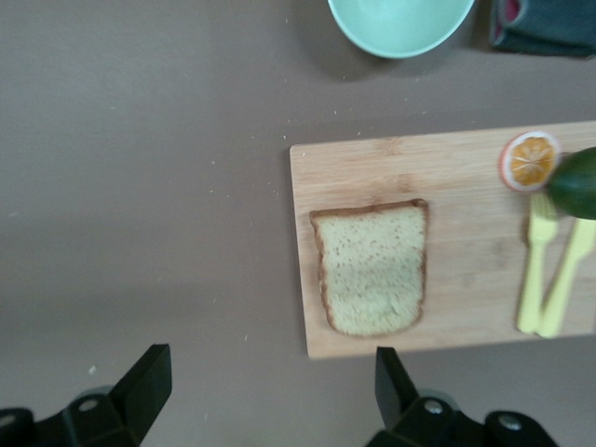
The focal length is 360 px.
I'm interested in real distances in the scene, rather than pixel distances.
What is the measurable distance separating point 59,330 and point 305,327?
284 mm

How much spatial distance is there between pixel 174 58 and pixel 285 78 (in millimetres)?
105

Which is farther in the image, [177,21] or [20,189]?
[20,189]

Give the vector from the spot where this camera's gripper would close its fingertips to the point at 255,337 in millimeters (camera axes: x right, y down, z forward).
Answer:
(-41, 71, 253)

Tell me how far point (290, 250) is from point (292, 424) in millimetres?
233

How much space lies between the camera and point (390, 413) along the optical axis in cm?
12.3

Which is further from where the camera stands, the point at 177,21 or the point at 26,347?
the point at 26,347

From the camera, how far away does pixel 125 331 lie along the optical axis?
1.350 ft

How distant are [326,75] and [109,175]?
0.779ft

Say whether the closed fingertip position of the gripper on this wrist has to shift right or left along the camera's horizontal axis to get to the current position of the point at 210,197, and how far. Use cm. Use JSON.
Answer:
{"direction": "left", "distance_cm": 8.1}

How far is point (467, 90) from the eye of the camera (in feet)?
1.14

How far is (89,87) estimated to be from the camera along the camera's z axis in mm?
340

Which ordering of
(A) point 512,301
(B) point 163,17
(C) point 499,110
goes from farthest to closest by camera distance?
(A) point 512,301 > (C) point 499,110 > (B) point 163,17

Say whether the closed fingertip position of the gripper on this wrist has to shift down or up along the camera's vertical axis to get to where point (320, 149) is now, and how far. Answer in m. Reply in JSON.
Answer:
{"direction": "up", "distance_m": 0.132}

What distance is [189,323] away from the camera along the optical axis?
16.15 inches

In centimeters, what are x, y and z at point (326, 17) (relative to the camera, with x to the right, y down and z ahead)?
(2.4, -19.0, 32.7)

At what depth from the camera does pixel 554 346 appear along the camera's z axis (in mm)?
426

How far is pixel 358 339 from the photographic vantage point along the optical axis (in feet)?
1.33

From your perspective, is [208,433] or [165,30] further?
[208,433]

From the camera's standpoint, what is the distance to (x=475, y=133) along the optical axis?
344 millimetres

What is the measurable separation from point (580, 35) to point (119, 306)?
52.4cm

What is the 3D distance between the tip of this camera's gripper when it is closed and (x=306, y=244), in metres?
0.21

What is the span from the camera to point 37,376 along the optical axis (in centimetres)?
42.6

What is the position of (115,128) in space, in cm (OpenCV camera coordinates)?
(-18.1, -9.5, 35.0)

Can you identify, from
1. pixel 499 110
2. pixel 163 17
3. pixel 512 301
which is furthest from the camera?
pixel 512 301

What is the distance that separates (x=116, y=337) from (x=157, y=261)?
0.363 feet

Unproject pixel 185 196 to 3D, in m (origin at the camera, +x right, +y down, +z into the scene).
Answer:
(-0.118, -0.030, 0.370)
